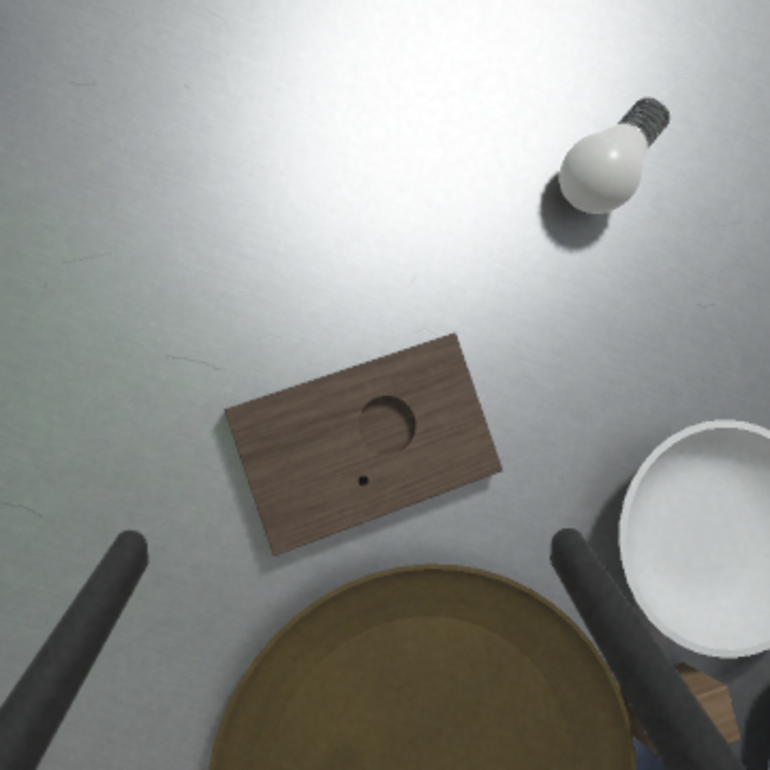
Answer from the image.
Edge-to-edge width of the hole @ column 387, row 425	0.023 metres
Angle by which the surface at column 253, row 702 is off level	25 degrees
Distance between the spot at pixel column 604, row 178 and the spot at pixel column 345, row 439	0.145 metres
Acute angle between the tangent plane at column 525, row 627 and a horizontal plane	21 degrees
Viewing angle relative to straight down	12 degrees
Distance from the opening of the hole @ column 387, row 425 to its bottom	0.006 metres
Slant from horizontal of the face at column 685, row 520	0 degrees
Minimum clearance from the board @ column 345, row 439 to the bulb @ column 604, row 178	0.074 metres
